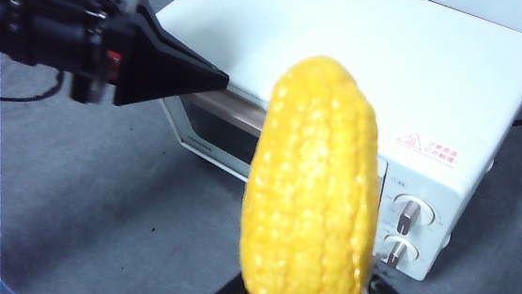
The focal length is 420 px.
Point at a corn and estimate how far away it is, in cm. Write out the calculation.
Position in the image: (310, 210)
Opposite edges: (240, 239), (373, 245)
Apparent span = sqrt((373 - 240)^2 + (245 - 239)^2) = 133 px
True span ≈ 3.4 cm
Distance = focal length * true span / apparent span = 420 * 3.4 / 133 = 10.7 cm
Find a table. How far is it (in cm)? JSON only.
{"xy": [123, 247], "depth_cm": 52.9}
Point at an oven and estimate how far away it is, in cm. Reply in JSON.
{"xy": [394, 69], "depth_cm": 39.4}
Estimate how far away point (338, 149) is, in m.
0.105
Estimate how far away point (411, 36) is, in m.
0.417
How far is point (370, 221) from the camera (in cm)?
10.7
